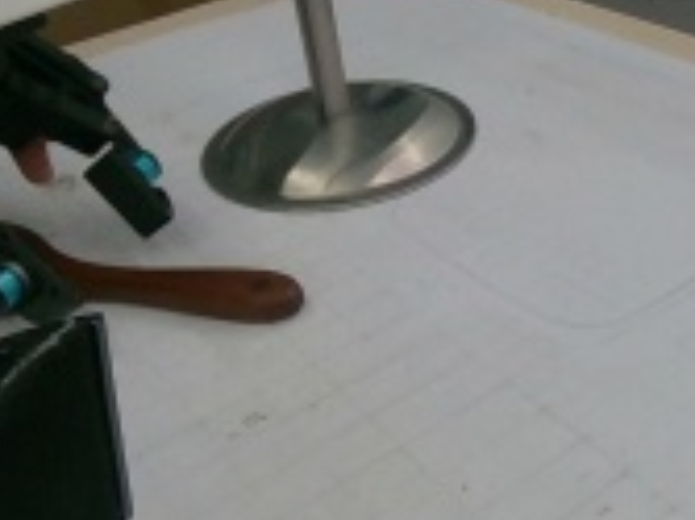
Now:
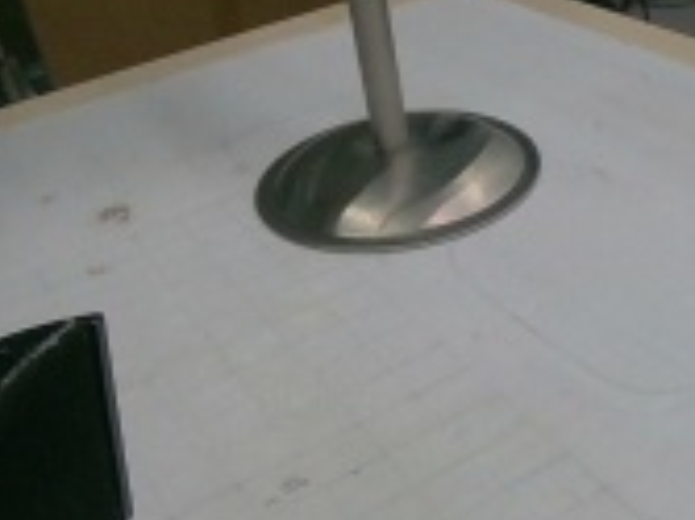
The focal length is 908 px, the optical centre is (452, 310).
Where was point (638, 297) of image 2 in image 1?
[571, 244]
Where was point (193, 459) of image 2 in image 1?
[155, 402]
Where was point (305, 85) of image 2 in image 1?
[244, 59]
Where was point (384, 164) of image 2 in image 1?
[325, 130]
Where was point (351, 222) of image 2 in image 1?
[296, 184]
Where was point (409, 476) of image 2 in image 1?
[364, 407]
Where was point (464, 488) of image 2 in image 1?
[415, 415]
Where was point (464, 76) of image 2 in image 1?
[399, 49]
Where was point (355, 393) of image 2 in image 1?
[309, 337]
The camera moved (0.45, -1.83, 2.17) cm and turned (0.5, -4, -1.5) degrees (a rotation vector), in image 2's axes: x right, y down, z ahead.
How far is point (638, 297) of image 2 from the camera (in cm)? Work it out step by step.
In image 1: (571, 244)
Lens distortion: small
Without the rotation = (571, 244) rotated by (-0.5, 4, 1.5) degrees = (638, 255)
Disparity in y = 255 - 297 = -42 px
Pixels from centre = 255 - 310 = -55 px
Depth = (focal length * move down - pixels from centre * move ahead) / disparity = (908 * (-1.83) - (-55) * 2.17) / (-42) = (-1661.64 - (-119.35)) / (-42) = -1542.29 / (-42) = 36.7 cm
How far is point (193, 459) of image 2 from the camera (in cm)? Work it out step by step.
In image 1: (155, 402)
Lens distortion: small
Without the rotation = (155, 402) rotated by (-0.5, 4, 1.5) degrees = (221, 401)
Disparity in y = 401 - 459 = -58 px
Pixels from centre = 401 - 310 = 91 px
Depth = (focal length * move down - pixels from centre * move ahead) / disparity = (908 * (-1.83) - 91 * 2.17) / (-58) = (-1661.64 - 197.47) / (-58) = -1859.11 / (-58) = 32.1 cm
